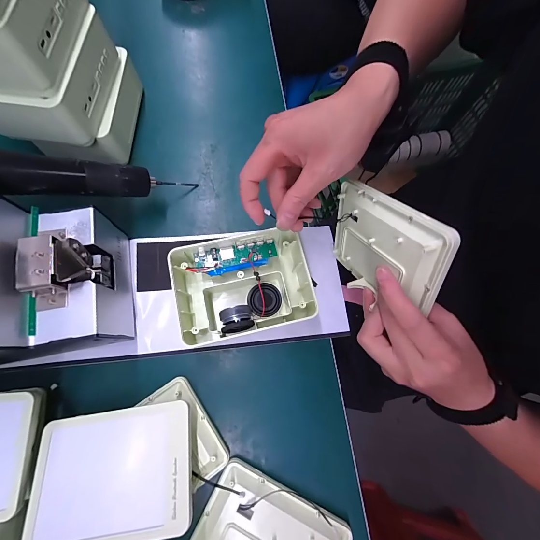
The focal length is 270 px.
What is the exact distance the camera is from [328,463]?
0.290 metres

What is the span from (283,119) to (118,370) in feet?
0.988

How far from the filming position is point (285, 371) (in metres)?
0.325

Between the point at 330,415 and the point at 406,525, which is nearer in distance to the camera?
the point at 330,415

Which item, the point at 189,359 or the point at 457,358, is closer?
the point at 457,358

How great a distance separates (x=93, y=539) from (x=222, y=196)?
13.97 inches

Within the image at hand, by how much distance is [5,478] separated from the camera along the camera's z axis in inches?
9.81

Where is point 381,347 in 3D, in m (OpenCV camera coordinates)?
(0.098, 0.067, 0.240)

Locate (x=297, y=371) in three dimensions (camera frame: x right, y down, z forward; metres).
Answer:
(0.032, 0.120, 0.325)

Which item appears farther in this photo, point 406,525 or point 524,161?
point 406,525

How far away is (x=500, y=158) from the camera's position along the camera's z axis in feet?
1.168

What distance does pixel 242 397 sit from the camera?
308 mm

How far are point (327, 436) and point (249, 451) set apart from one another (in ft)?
0.281

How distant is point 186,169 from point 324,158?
0.223m

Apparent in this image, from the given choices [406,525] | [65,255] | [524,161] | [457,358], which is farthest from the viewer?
[406,525]

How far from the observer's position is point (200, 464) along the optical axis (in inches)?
10.47

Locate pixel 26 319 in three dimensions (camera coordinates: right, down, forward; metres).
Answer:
(-0.203, 0.042, 0.229)

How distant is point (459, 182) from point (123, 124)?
45.8 cm

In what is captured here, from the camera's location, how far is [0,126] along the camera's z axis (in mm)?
288

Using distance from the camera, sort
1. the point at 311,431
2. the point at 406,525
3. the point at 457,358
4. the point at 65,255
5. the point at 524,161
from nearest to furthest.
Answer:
the point at 457,358 < the point at 65,255 < the point at 311,431 < the point at 524,161 < the point at 406,525

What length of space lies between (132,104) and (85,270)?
25.8 cm

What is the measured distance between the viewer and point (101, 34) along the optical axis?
31.3 centimetres

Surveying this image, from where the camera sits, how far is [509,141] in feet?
1.120
